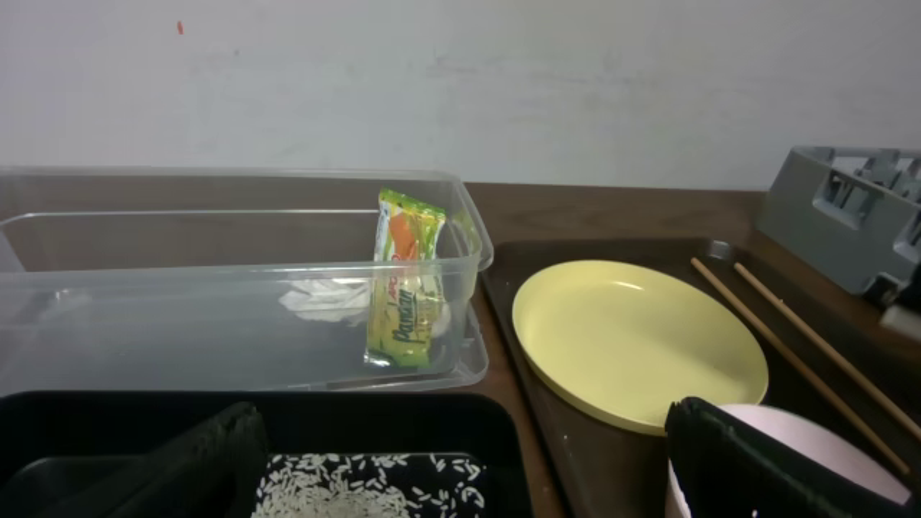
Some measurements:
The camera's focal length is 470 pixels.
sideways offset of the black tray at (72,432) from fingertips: Left by 20.3 centimetres.
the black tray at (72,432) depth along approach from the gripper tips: 10.5 centimetres.
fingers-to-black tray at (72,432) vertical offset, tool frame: Down by 11.4 centimetres.
